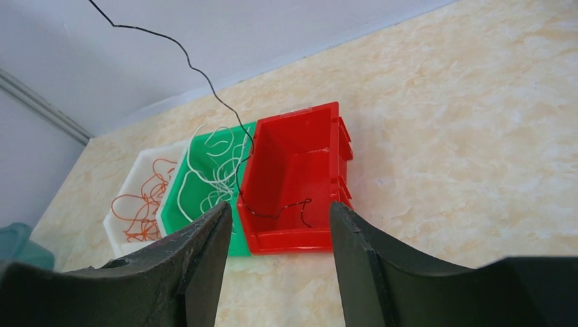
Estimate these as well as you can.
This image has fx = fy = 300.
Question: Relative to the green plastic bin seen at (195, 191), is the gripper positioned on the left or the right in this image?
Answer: Right

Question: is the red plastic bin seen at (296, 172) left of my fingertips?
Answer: No

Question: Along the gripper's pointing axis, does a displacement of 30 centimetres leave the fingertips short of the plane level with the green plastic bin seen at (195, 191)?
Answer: No

